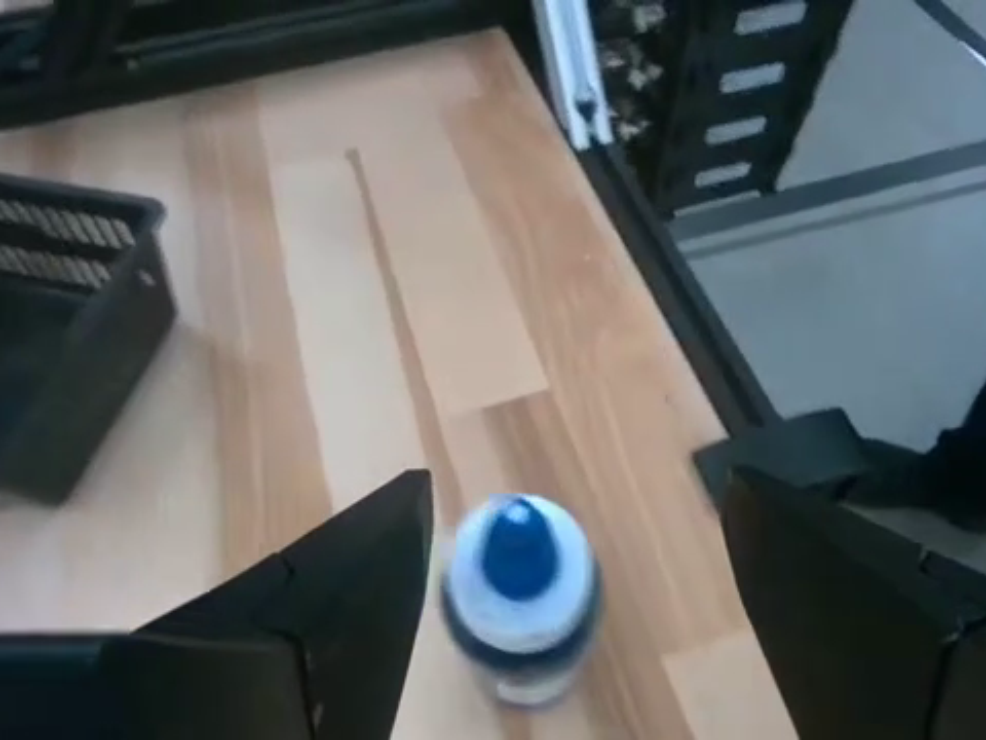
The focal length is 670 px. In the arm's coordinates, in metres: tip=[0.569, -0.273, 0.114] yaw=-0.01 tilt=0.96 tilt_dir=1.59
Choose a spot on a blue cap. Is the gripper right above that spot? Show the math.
Blue cap: at (520, 580)
Going straight down, the gripper lands at: (584, 534)
Gap right in the picture: about -0.012 m
Gap up in the picture: about -0.010 m
Picture right, in the arm's axes = (cos(yaw), sin(yaw)) = (cos(-0.01), sin(-0.01)) = (1.000, -0.010)
Picture up, in the arm's axes = (-sin(yaw), cos(yaw)) = (0.010, 1.000)
Move = gap right * picture right + gap up * picture up = -0.012 * (1.000, -0.010) + (-0.010) * (0.010, 1.000) = (-0.012, -0.010) m
Goal = tip + move = (0.569, -0.273) + (-0.012, -0.010) = (0.557, -0.283) m
Length of the move = sqrt((-0.012)^2 + (-0.010)^2) = 0.016 m
Lined up (within 0.02 m)? 0.016 < 0.02, so yes
